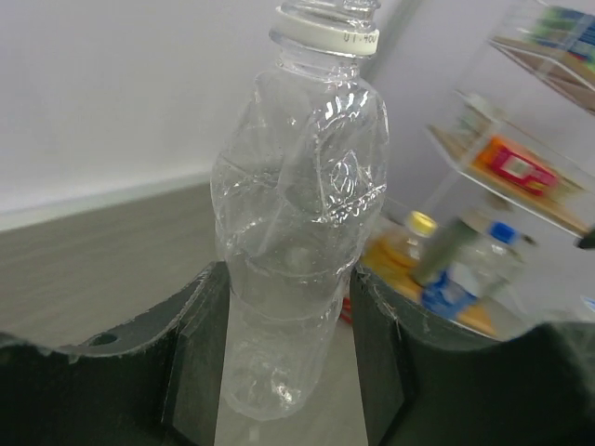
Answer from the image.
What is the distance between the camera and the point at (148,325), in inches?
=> 3.2 in
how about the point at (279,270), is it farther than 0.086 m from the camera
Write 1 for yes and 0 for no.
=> 1
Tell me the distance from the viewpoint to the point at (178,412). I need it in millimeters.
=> 77 mm
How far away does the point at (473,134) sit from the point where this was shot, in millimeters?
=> 612 mm
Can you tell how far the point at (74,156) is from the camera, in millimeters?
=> 429 mm
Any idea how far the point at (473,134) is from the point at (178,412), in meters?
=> 0.653 m
